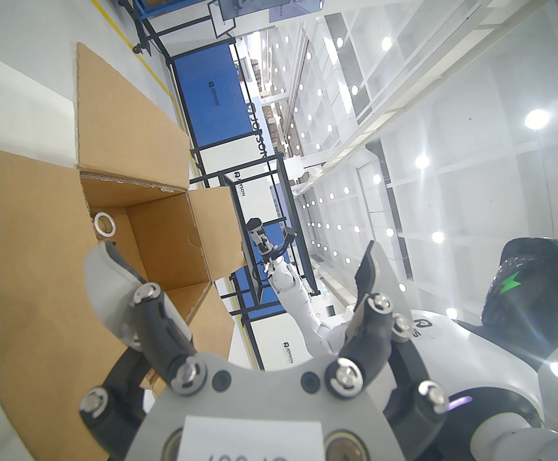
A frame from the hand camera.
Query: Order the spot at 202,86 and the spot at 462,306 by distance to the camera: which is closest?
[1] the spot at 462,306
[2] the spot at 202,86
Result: 2
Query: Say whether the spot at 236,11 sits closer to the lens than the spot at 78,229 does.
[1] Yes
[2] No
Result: 2
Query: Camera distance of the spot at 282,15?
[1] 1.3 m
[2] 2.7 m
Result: 2
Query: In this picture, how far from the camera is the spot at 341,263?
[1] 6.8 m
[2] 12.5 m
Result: 1
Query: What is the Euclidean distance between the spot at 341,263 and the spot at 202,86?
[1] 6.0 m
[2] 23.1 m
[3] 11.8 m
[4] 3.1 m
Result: 1
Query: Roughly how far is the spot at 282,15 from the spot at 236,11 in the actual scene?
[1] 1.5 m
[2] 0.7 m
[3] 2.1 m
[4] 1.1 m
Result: 4
